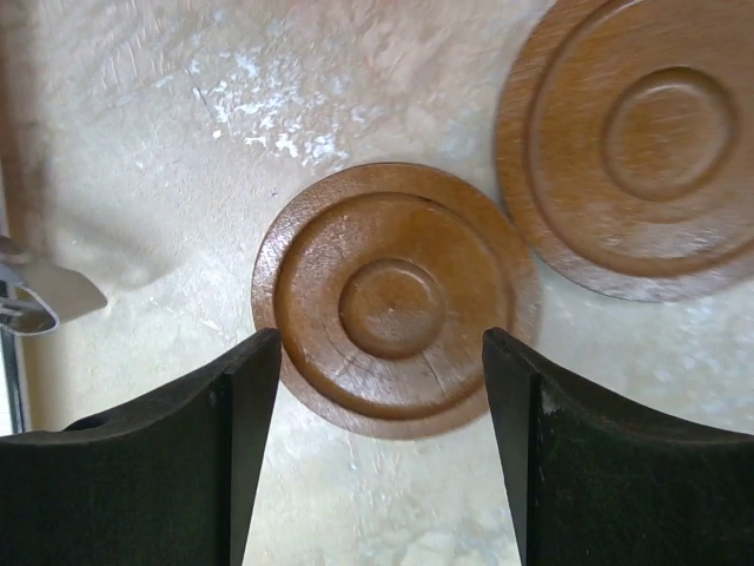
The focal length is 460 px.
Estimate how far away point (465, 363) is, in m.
0.181
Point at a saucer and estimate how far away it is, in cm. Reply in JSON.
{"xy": [395, 301], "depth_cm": 17.9}
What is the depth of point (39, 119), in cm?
18.4
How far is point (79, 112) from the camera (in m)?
0.181
